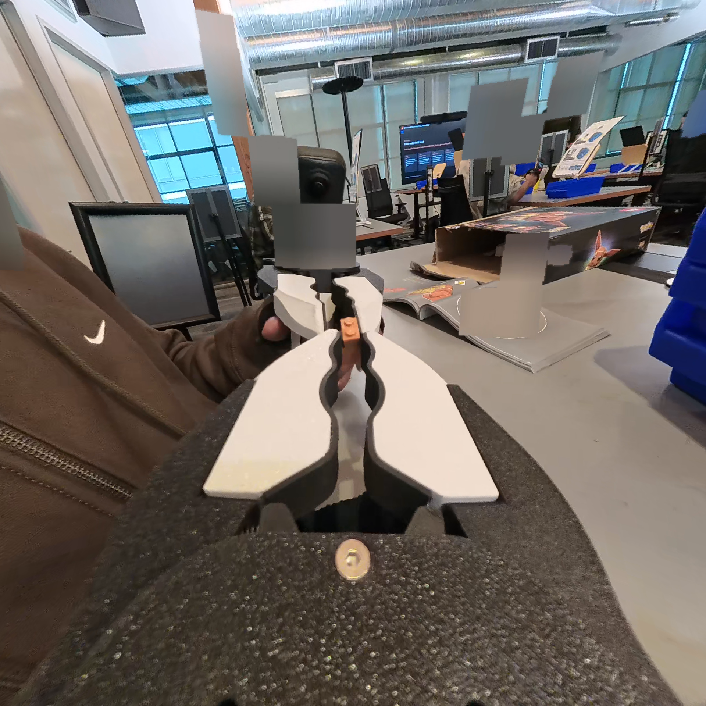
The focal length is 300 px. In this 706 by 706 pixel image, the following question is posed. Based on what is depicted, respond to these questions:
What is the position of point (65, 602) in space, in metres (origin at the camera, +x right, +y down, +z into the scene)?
(-0.121, 0.105, 0.124)

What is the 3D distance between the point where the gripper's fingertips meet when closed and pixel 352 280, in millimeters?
90

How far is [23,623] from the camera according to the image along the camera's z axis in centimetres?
11.3

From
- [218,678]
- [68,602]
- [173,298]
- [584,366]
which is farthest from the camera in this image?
[173,298]

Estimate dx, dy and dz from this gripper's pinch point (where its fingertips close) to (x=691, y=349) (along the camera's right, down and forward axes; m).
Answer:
(0.242, 0.006, 0.067)

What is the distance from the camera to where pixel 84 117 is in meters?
2.576

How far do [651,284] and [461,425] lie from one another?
540 mm

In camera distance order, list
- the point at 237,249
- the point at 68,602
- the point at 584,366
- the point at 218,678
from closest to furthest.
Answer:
the point at 218,678, the point at 68,602, the point at 584,366, the point at 237,249

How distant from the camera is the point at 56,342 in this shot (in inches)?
7.18

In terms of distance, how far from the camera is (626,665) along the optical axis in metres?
0.043

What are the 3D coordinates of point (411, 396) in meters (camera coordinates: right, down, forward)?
(0.018, 0.013, 0.090)

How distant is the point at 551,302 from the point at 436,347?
200 mm

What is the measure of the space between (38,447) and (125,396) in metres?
0.049

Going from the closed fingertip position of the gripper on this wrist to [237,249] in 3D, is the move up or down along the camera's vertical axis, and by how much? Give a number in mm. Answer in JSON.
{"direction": "up", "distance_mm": 828}

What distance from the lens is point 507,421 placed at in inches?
9.41

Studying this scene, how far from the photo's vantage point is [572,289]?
0.449 metres

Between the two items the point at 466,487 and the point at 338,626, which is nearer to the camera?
the point at 338,626

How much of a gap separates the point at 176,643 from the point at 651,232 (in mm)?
787

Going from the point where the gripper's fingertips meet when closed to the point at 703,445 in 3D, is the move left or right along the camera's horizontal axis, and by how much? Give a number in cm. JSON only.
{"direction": "right", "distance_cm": 23.3}

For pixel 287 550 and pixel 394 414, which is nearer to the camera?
pixel 287 550

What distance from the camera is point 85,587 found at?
0.432 ft

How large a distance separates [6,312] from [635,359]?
0.490 metres

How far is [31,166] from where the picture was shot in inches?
77.17

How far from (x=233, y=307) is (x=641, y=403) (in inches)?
135.79

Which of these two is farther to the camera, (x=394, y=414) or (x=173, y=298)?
(x=173, y=298)

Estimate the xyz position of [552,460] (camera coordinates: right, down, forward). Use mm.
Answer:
(136, 74, 203)

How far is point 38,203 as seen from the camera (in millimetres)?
1944
